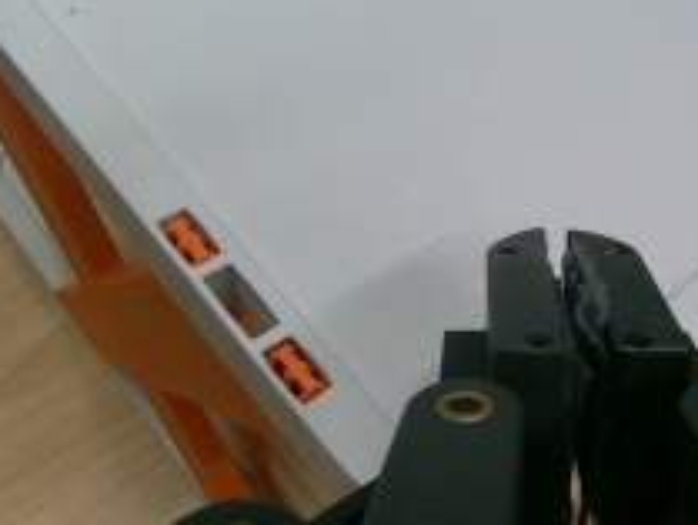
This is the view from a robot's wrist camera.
- the spot at pixel (379, 125) observed depth: 0.13 metres
- range to the spot at pixel (532, 28): 0.15 metres
- the spot at pixel (429, 446) camera distance: 0.07 metres
- depth at the spot at pixel (652, 269): 0.12 metres
- 3D distance between the spot at pixel (21, 95) and the spot at pixel (652, 269): 0.11 metres
